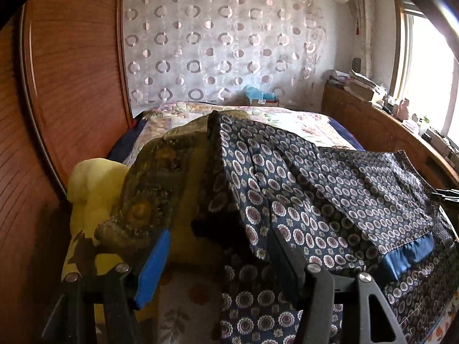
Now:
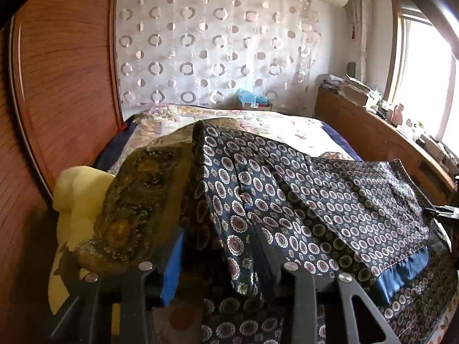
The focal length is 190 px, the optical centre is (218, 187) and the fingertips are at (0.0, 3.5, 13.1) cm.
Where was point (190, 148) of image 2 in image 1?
[205, 136]
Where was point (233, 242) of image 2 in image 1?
[250, 212]
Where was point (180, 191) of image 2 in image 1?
[198, 172]
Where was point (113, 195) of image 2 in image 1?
[132, 180]
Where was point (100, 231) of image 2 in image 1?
[121, 211]
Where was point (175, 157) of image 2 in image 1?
[191, 145]
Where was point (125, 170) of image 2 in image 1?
[142, 158]
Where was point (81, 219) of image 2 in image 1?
[96, 208]
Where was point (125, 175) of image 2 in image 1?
[143, 162]
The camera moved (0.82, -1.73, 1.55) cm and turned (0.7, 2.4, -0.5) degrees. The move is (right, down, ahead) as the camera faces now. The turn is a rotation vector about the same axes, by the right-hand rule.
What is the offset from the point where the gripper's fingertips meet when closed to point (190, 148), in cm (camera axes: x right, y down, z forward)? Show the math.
Same point in image 1: (205, 136)
Lens distortion: small
Without the rotation = (205, 136) rotated by (-0.7, -2.4, 0.5) degrees = (197, 138)
Parallax in y = 138 - 148 = -10 px
Pixels from centre = 138 - 187 = -49 px
Depth = (focal length * move down - pixels from centre * move ahead) / parallax = (190 * (-1.73) - (-49) * 1.55) / (-10) = (-328.7 - (-75.95)) / (-10) = -252.75 / (-10) = 25.3 cm
Right of the camera = (x - centre x) * depth / focal length = (190 - 218) * 25.3 / 190 = -3.7 cm
Down from the camera = (y - centre y) * depth / focal length = (148 - 187) * 25.3 / 190 = -5.2 cm
Offset = (right, down, depth) - fingertips = (-3.7, -5.2, 25.3) - (0.0, 3.5, 13.1) = (-3.7, -8.7, 12.2) cm
Between the fingers? no
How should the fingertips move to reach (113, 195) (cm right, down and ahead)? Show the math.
Same point in image 1: (132, 180)
Lens distortion: too large to triangulate
Depth by eye ~ 20.6 cm
Right of the camera ~ -12.8 cm
Down from the camera ~ 1.0 cm
Offset = (right, down, depth) - fingertips = (-12.8, 1.0, 20.6) - (0.0, 3.5, 13.1) = (-12.8, -2.5, 7.5) cm
Between the fingers? no
